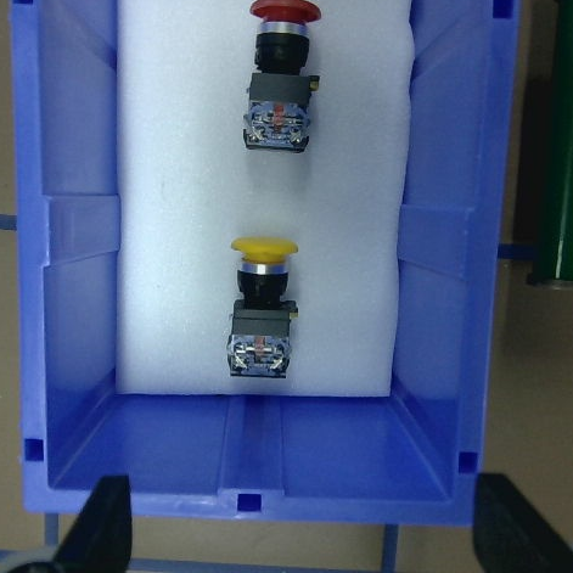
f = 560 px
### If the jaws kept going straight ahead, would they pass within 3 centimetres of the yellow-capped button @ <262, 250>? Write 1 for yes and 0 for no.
0

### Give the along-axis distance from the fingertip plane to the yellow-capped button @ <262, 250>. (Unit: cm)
15.8 centimetres

